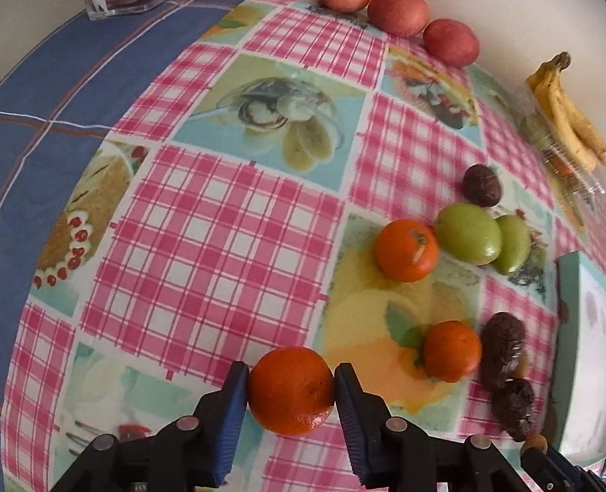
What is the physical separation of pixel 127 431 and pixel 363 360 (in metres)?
0.14

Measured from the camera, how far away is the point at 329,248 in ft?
0.54

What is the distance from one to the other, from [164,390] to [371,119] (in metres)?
0.23

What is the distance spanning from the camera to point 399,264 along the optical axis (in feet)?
0.48

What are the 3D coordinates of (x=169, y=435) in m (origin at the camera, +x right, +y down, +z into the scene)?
(-0.036, 0.050, 0.059)

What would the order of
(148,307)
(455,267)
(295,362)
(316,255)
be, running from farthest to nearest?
(455,267) > (316,255) > (148,307) > (295,362)

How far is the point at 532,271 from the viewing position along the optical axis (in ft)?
0.69

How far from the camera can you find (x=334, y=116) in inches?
7.97

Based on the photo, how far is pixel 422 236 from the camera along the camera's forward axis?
14.7cm

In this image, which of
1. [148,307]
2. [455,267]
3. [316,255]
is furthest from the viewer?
[455,267]

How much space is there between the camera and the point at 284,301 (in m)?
0.15

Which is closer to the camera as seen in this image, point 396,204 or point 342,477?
point 342,477

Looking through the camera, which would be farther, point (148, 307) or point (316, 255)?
point (316, 255)

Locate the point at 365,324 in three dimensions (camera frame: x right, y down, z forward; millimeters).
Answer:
(36, 44, 155)

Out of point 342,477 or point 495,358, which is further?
point 495,358

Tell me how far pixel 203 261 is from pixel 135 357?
6.4 cm

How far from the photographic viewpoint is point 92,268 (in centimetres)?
13.1

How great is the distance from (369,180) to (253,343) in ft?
0.42

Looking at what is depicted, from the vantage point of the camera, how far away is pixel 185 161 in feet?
0.54

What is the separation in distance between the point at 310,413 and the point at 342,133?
0.592 ft

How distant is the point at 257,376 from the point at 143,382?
0.223ft

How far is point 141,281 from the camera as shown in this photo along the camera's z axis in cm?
13.6

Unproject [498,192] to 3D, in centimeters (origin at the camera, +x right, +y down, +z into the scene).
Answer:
(15.8, -5.0, 19.2)
